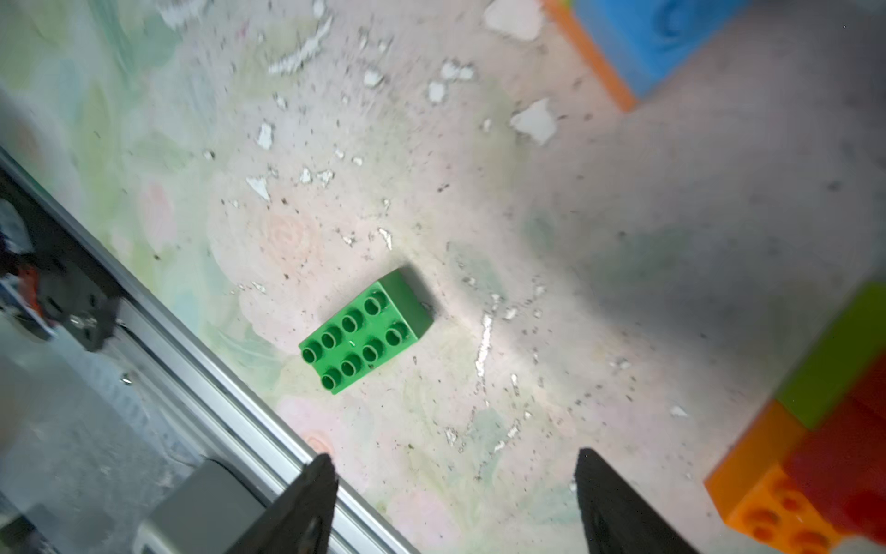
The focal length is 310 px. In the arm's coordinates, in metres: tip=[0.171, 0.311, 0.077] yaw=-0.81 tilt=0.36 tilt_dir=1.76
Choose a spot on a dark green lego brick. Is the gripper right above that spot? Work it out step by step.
Dark green lego brick: at (383, 322)
Where the gripper would land: (489, 359)
Gap right in the image ~ -0.047 m
Gap up in the image ~ 0.020 m
Image right, in the arm's axes = (cos(yaw), sin(yaw)) = (cos(-0.81), sin(-0.81)) = (0.689, -0.724)
Image up, in the arm's axes = (-sin(yaw), cos(yaw)) = (0.724, 0.689)
Move = gap right * image right + gap up * image up = -0.047 * (0.689, -0.724) + 0.020 * (0.724, 0.689) = (-0.018, 0.048) m
New position = tip + move = (0.171, 0.311) + (-0.018, 0.048) = (0.153, 0.359) m
Length of the move = sqrt((-0.018)**2 + 0.048**2) = 0.051 m
Lined up (within 0.02 m)? 0.051 >= 0.02, so no
